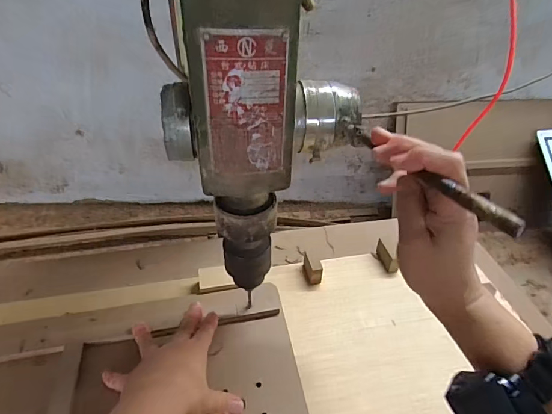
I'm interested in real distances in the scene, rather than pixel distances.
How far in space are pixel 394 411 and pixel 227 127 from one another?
1.154 ft

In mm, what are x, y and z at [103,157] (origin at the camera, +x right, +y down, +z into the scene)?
(-542, -155, 1251)

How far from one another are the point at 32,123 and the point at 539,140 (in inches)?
60.17

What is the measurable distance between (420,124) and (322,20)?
1.334 feet

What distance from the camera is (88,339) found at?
0.45 m

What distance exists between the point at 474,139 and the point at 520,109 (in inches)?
7.53

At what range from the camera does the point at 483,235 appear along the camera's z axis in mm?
1294

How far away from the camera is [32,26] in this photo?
1.03 metres

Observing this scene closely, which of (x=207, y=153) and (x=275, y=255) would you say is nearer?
(x=207, y=153)

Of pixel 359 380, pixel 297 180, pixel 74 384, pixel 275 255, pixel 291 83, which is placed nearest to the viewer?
pixel 291 83

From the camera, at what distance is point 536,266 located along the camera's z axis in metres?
1.16

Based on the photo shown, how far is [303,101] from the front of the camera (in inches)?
13.61

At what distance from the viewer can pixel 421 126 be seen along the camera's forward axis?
1.11 meters

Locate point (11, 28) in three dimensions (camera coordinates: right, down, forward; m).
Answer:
(-0.684, -0.462, 1.035)

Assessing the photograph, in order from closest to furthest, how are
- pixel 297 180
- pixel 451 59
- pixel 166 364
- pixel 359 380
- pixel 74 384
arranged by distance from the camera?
1. pixel 166 364
2. pixel 74 384
3. pixel 359 380
4. pixel 451 59
5. pixel 297 180

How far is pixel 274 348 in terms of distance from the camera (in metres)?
0.46

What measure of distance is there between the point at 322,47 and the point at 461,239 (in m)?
0.92

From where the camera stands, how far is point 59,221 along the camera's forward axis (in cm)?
128.2

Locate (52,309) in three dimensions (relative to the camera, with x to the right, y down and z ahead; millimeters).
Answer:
(-286, 131, 514)

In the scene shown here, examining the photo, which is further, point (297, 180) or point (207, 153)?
point (297, 180)

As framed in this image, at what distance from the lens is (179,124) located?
32.7cm

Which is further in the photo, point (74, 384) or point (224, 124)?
point (74, 384)

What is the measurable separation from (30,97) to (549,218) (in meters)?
1.59
